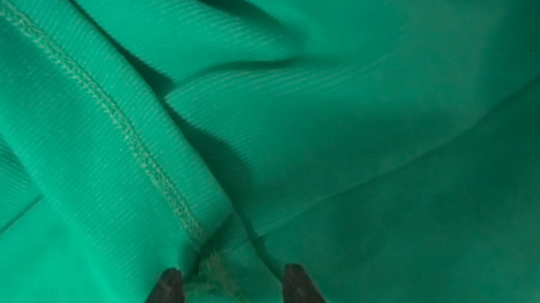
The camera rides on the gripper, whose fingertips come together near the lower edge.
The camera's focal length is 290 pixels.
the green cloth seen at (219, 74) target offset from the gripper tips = Left: 0.2 cm, then up: 6.0 cm, then forward: 2.8 cm.
